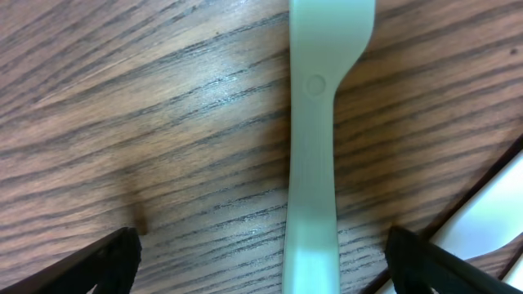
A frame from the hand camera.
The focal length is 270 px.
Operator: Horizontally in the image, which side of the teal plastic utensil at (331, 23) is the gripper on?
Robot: left
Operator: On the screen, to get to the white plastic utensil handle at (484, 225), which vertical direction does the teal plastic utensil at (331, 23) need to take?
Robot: down
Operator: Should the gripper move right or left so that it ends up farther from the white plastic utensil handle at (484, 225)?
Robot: left
